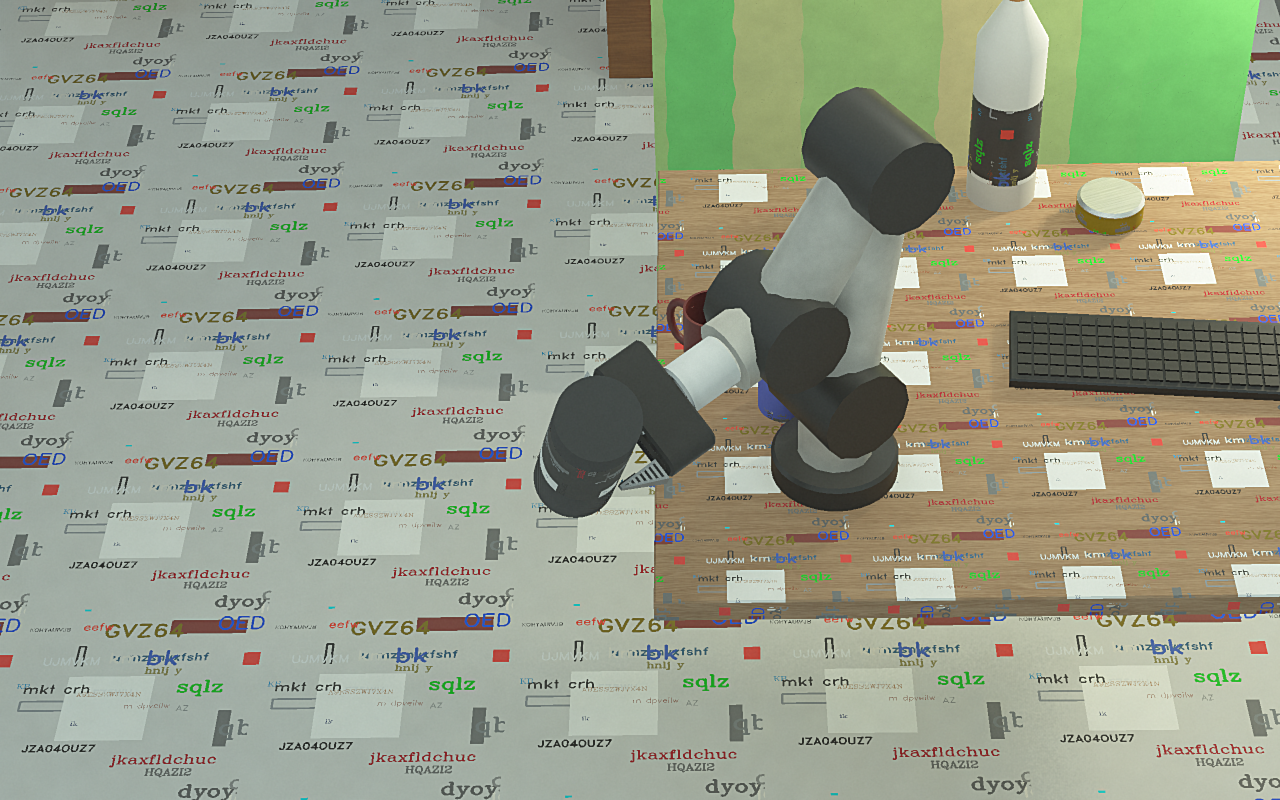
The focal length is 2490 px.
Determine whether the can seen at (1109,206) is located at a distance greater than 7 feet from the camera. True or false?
True.

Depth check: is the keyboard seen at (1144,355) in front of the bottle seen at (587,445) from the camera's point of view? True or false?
False.

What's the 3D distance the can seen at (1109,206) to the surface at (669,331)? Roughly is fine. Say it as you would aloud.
Two feet.

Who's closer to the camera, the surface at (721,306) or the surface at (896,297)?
The surface at (721,306).

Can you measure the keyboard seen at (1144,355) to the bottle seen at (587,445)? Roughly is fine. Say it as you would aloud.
Three feet.

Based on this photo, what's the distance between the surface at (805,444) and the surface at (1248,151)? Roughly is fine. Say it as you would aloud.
Six feet.

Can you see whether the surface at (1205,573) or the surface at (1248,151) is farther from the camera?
The surface at (1248,151).

